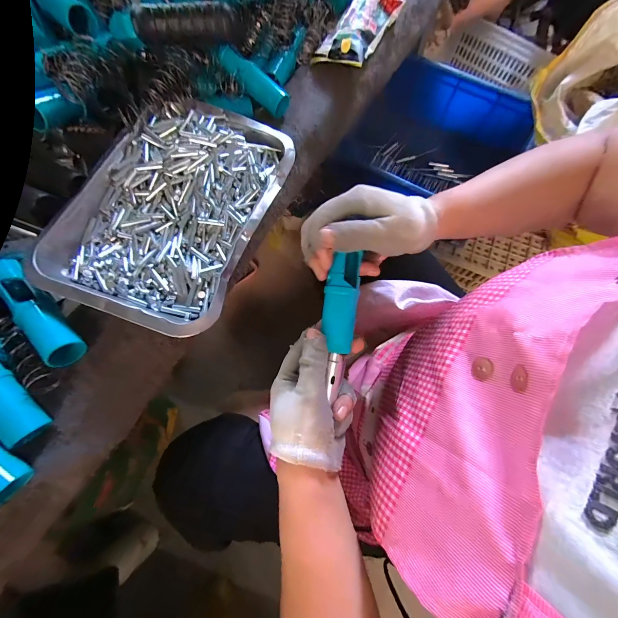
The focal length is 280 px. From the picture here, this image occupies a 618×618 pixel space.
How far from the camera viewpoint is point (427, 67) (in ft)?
1.993

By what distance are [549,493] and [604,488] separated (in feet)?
0.071

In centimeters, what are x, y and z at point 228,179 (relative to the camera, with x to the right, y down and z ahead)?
(-8.6, -13.8, 30.2)

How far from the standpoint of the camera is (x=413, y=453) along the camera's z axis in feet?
0.691

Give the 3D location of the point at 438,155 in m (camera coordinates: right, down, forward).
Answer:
(0.331, -0.391, 0.721)

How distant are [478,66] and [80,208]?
1.358 metres

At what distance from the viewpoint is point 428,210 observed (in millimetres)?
247

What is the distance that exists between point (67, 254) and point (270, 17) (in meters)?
0.372

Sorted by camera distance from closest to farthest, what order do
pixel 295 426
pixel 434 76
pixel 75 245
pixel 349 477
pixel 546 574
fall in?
pixel 546 574
pixel 295 426
pixel 75 245
pixel 349 477
pixel 434 76

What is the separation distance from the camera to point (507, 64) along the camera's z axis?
980mm

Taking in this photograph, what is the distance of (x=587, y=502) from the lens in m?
0.132

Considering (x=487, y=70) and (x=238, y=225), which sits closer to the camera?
(x=238, y=225)

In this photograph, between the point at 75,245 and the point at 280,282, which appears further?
the point at 280,282

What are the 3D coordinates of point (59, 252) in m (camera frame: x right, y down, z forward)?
(-0.234, -0.053, 0.265)

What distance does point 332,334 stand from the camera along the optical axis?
24.6cm

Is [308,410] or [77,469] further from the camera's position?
[77,469]

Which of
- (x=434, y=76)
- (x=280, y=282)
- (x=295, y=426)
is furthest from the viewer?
(x=280, y=282)

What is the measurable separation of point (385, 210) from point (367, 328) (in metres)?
0.301

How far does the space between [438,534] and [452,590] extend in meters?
0.024

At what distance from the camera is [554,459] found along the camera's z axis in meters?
0.152

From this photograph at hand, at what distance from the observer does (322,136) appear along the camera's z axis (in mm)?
378

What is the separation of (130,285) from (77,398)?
4.31 inches

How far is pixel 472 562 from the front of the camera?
0.153 metres
